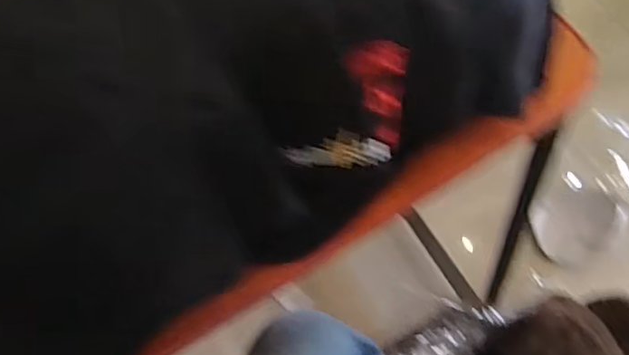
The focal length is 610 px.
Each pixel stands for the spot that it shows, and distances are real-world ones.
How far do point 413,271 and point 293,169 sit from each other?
70.6 cm

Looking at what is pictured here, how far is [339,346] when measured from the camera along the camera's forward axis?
0.57 m

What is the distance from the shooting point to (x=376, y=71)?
286 mm

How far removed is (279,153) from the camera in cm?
30.9

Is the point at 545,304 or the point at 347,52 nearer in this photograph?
the point at 347,52

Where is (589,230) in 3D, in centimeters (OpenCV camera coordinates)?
(47.4, 9.0, 99.5)

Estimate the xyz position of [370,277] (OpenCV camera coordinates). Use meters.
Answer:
(0.094, 0.168, 1.004)

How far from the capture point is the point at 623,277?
970 mm

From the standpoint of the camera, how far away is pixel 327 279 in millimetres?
1013

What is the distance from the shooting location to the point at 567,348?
0.80 m

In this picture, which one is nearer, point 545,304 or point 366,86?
point 366,86

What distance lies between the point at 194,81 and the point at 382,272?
774 millimetres

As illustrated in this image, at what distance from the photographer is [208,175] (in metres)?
0.28

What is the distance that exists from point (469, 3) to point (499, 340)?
701 mm

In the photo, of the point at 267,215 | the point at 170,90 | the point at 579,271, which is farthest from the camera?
the point at 579,271

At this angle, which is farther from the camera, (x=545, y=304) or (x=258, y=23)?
(x=545, y=304)

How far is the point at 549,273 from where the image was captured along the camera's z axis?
981 mm

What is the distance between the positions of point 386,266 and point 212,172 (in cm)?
74.6

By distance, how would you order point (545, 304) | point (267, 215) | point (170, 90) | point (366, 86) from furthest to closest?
point (545, 304)
point (267, 215)
point (366, 86)
point (170, 90)

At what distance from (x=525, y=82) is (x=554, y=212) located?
759 millimetres

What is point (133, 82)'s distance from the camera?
0.862 ft

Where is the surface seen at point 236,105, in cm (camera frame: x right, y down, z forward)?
(-3.2, -3.0, 27.3)

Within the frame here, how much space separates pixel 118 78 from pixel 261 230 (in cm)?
10.4
